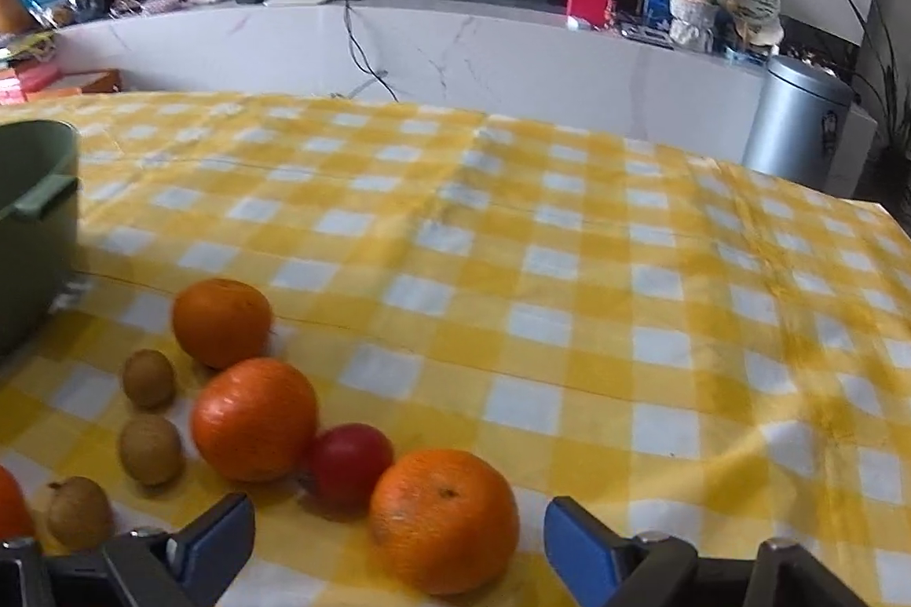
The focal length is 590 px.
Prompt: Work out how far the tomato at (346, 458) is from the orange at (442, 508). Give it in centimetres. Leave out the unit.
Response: 4.4

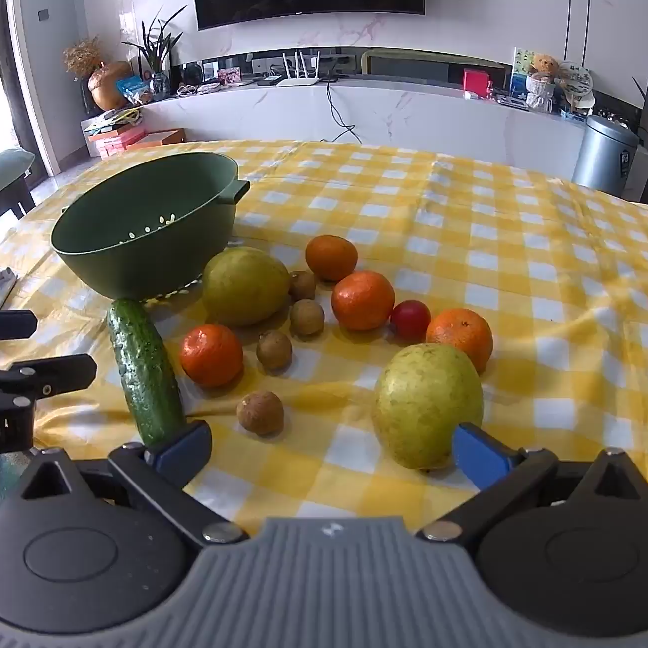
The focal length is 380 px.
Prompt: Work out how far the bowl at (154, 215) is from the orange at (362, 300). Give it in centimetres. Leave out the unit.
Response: 29.5

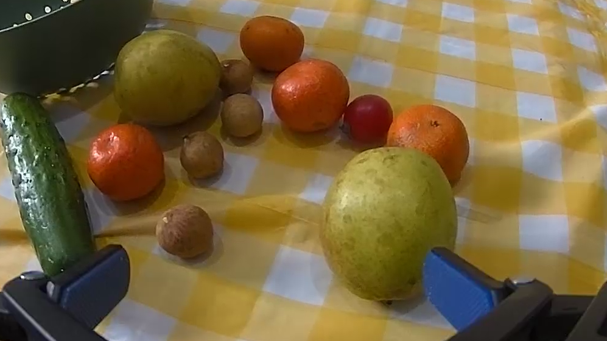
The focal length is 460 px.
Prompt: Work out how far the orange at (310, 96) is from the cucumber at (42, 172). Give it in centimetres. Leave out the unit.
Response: 15.3

